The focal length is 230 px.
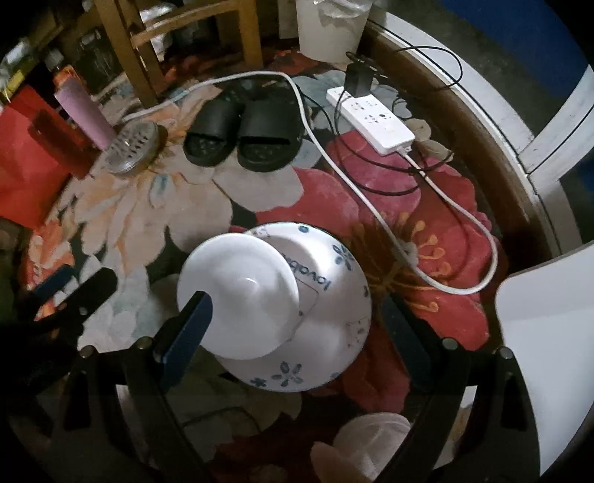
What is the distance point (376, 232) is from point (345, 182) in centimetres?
9.1

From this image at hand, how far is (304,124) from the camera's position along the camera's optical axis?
1.151 ft

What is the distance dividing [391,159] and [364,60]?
0.390m

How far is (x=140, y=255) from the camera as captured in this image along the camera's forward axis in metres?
0.305

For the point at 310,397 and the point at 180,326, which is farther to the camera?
the point at 310,397

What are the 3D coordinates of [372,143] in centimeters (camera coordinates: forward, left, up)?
(35.4, -13.7, 16.3)

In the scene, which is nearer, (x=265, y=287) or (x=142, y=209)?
(x=265, y=287)

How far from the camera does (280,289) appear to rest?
19.4 cm

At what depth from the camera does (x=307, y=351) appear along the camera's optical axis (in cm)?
23.3

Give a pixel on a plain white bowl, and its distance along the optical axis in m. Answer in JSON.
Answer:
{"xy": [237, 293], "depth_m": 0.200}

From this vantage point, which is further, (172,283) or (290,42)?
(290,42)

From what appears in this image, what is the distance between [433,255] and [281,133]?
30.3cm

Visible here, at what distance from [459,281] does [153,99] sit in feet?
2.403

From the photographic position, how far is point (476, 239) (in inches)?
12.12

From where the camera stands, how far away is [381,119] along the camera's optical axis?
0.357 m

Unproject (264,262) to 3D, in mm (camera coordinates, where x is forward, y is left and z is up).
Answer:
(198, 25, -22)

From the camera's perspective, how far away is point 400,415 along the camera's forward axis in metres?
0.213

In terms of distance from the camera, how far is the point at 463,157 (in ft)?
1.163
